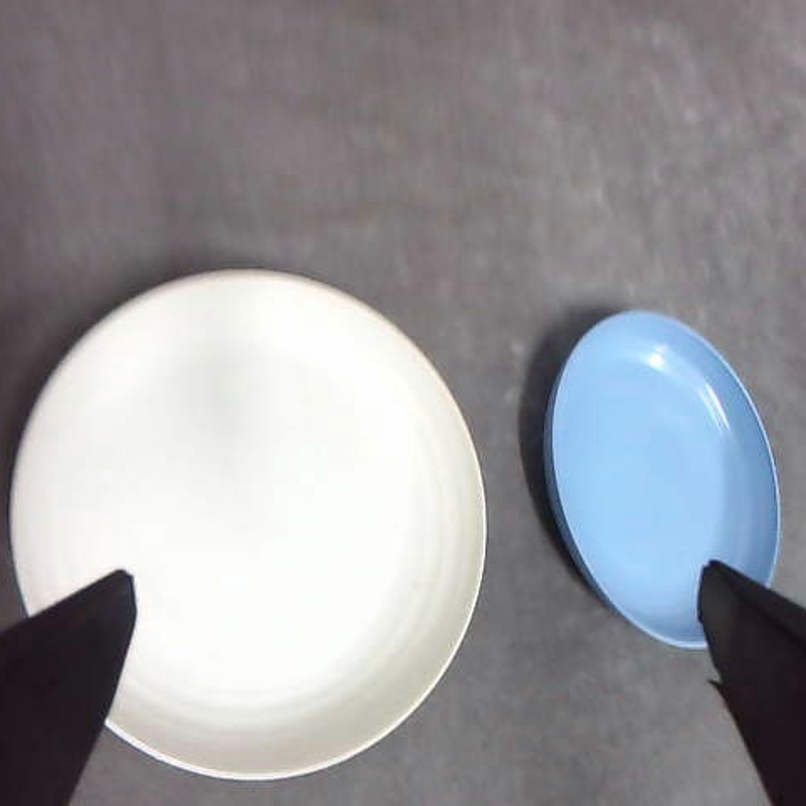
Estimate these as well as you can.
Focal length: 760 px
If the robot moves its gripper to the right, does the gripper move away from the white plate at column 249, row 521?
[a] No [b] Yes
b
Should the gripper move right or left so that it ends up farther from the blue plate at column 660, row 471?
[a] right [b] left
b
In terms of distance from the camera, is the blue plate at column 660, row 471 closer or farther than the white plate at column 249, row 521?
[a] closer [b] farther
b
